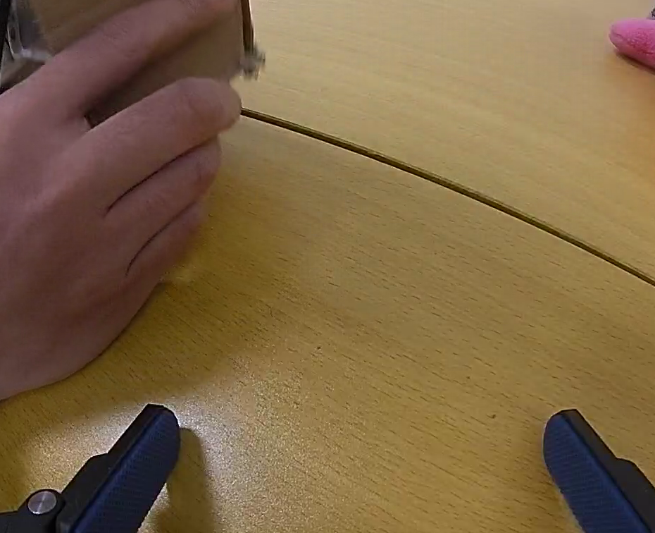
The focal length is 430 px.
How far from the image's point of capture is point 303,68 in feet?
0.772

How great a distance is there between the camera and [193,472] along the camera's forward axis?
10.8 cm

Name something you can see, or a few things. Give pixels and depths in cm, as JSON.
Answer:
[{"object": "table", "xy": [393, 232], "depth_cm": 15.6}]

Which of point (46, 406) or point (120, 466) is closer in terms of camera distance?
point (120, 466)

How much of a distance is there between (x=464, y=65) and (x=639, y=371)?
20.1cm

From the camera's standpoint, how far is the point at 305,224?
0.531 ft

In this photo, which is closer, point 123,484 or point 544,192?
point 123,484

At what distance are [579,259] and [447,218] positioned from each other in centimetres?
5.4

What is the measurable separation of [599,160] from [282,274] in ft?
0.531

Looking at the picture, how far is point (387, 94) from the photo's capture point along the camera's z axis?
21.4 cm

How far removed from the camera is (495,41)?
261 mm

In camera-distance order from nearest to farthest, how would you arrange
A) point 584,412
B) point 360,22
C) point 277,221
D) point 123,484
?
1. point 123,484
2. point 584,412
3. point 277,221
4. point 360,22

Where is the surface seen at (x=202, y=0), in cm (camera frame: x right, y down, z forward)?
(-4.0, -8.2, 11.2)

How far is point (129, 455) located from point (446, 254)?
0.118 metres

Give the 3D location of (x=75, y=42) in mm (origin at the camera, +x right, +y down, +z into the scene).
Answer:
(-72, -62, 94)

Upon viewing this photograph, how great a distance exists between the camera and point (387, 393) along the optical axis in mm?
119

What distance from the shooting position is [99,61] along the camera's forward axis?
97mm

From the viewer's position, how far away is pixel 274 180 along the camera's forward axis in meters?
0.178
